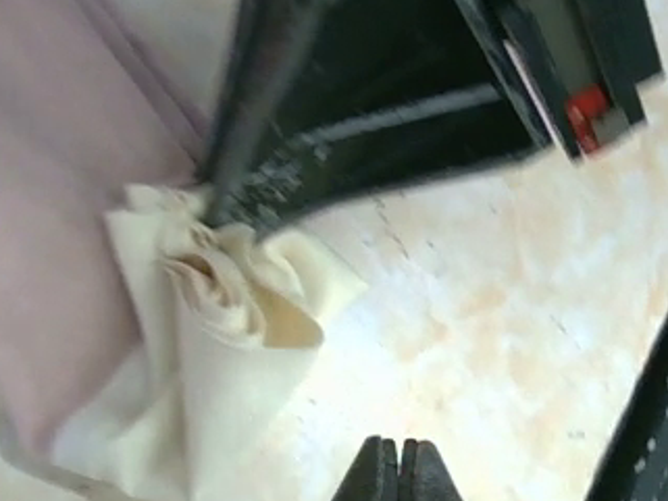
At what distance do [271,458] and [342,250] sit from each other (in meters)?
0.059

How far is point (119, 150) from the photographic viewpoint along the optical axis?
0.227 m

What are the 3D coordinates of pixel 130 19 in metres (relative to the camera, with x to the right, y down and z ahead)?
(-0.051, -0.057, 0.238)

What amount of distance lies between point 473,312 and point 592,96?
0.315ft

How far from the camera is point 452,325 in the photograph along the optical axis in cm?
24.9

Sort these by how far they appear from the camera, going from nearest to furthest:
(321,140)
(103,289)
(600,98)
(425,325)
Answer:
(600,98) → (321,140) → (103,289) → (425,325)

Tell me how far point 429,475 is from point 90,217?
12.4 centimetres

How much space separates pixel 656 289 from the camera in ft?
0.920

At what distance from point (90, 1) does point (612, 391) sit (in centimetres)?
17.9

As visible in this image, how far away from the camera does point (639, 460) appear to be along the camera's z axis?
0.259 m

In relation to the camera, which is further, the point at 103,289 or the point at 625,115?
the point at 103,289

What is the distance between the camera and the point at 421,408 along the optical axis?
23.7 cm

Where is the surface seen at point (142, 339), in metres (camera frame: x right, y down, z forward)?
(-0.044, 0.021, 0.213)

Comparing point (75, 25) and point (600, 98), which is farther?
point (75, 25)

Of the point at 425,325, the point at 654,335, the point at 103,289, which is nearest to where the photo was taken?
the point at 103,289

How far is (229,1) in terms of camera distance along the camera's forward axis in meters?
0.251

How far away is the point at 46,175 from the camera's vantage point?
21.8 cm

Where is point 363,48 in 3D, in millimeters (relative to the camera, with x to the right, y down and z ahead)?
(6, -37, 173)

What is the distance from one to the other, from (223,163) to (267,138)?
0.014 m

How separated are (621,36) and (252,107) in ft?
0.231

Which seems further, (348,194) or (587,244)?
(587,244)

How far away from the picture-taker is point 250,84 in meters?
0.183

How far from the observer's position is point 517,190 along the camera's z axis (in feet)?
0.887
